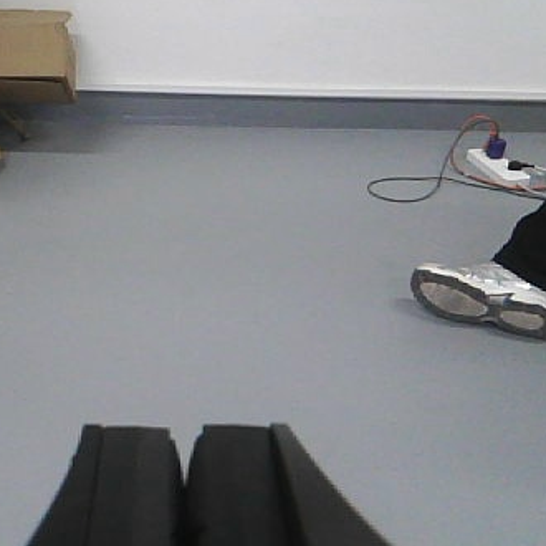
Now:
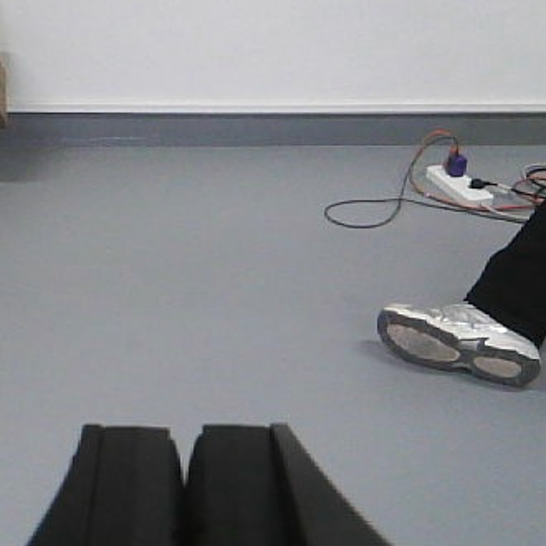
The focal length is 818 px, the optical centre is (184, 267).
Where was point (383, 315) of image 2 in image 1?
[416, 274]
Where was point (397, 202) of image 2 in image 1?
[437, 180]
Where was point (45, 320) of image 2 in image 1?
[109, 270]
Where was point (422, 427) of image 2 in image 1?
[449, 370]
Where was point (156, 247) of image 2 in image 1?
[209, 212]
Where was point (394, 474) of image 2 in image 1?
[421, 406]
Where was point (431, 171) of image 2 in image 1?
[471, 153]
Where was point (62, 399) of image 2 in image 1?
[124, 334]
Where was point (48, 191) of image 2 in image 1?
[111, 162]
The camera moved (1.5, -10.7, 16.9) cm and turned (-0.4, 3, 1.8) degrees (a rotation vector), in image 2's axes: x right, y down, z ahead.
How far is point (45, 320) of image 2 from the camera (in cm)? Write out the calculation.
Same point in image 1: (109, 270)
Lens distortion: small
With the camera's turn undone = (109, 270) rotated by (0.4, -3, -1.8) degrees = (66, 267)
Parallax in y = 267 - 320 = -53 px
Pixels from centre = 267 - 267 = 0 px
Depth = (focal length * move down - pixels from centre * move ahead) / parallax = (818 * (-10.7) - 0 * 16.9) / (-53) = (-8752.6 - 0) / (-53) = -8752.6 / (-53) = 165.1 cm
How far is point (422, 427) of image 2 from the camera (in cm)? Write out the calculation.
Same point in image 1: (449, 370)
Lens distortion: small
With the camera's turn undone = (449, 370) rotated by (0.4, -3, -1.8) degrees = (405, 355)
Parallax in y = 355 - 427 = -72 px
Pixels from centre = 355 - 267 = 88 px
Depth = (focal length * move down - pixels from centre * move ahead) / parallax = (818 * (-10.7) - 88 * 16.9) / (-72) = (-8752.6 - 1487.2) / (-72) = -10239.8 / (-72) = 142.2 cm
